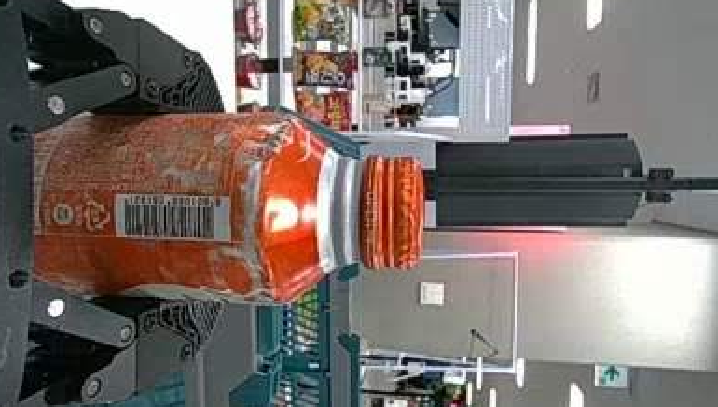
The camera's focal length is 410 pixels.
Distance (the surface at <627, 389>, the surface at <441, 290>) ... 1.90 meters.
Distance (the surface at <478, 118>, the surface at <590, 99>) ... 2.85 meters.
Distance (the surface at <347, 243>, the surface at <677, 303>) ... 2.55 meters.
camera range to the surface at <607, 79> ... 3.42 meters.
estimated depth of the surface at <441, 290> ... 2.23 meters.
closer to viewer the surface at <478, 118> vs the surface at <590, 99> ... The surface at <478, 118>.
